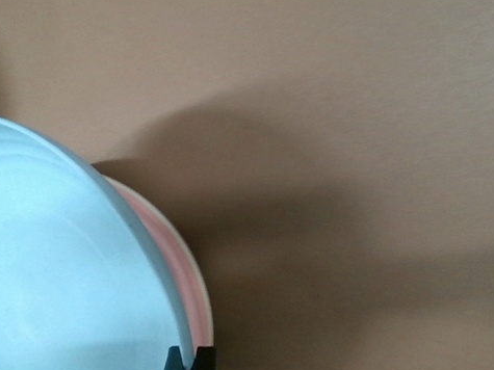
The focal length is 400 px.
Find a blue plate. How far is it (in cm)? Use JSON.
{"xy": [21, 301], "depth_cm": 21.2}
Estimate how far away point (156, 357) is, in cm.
18.4
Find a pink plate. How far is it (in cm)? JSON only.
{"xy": [171, 245], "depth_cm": 22.6}
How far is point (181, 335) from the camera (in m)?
0.146
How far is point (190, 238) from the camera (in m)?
0.267
